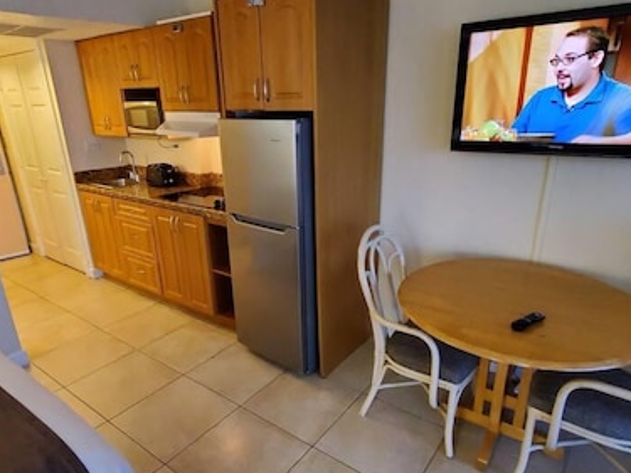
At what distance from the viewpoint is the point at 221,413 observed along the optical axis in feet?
7.31

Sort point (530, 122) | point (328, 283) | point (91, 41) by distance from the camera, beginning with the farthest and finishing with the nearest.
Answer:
point (91, 41)
point (328, 283)
point (530, 122)

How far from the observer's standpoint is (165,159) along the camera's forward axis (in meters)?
3.82

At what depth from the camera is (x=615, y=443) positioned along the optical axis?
60.8 inches

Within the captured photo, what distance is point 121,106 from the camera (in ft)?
11.4

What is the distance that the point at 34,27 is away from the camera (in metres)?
2.95

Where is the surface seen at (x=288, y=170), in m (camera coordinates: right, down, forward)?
(-0.15, -0.34, 2.17)

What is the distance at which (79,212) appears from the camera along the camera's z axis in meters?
3.84

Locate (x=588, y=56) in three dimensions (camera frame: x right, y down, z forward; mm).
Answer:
(1173, -772, 1861)

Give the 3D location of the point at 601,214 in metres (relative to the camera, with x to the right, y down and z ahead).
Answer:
(1.38, -0.10, 2.05)

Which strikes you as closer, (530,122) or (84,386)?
(530,122)

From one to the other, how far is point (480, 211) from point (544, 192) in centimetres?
33

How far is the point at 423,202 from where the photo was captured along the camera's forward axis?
2.57 meters

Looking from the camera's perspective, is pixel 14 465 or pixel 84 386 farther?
pixel 84 386

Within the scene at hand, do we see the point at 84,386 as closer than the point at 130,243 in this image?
Yes

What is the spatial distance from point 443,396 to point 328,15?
2.08m

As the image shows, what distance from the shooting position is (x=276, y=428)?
83.3 inches

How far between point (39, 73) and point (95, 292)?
196 centimetres

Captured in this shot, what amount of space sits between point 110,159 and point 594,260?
4.02m

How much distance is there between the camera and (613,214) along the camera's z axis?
6.65ft

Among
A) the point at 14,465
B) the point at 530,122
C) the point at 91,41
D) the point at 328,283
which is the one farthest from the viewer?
the point at 91,41

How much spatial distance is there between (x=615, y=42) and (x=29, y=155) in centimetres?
477

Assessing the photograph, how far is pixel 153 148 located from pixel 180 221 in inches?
49.2
